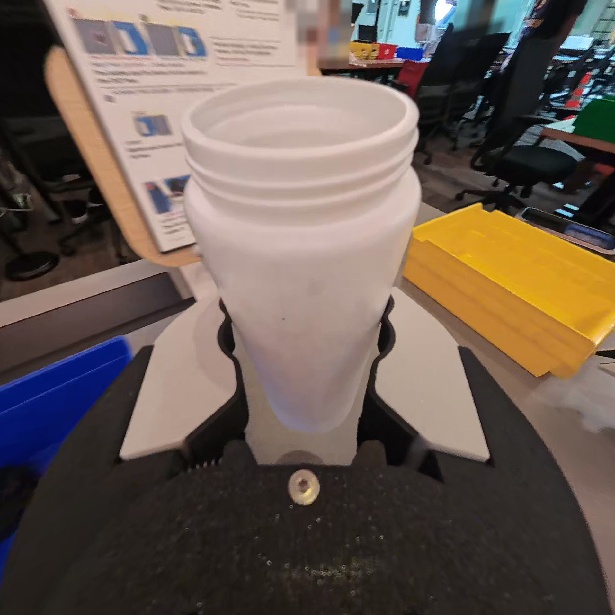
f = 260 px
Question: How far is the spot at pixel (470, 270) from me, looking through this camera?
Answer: 38.6 cm

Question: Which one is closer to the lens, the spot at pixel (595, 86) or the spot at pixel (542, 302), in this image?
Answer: the spot at pixel (542, 302)

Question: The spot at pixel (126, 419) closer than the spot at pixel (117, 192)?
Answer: yes

